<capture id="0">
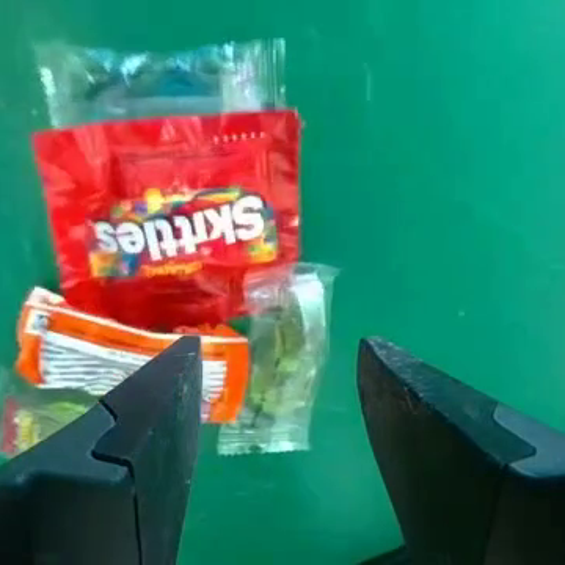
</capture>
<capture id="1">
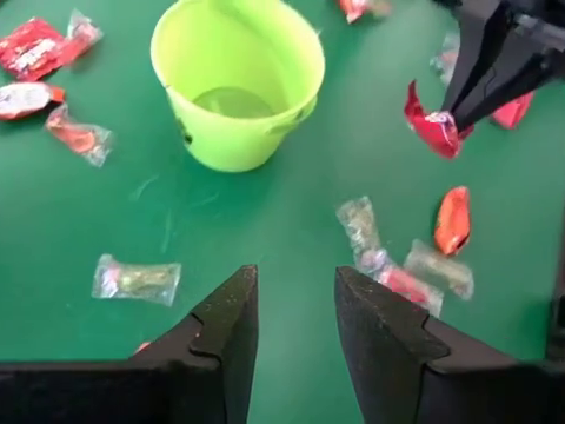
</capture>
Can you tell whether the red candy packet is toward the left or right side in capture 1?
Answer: right
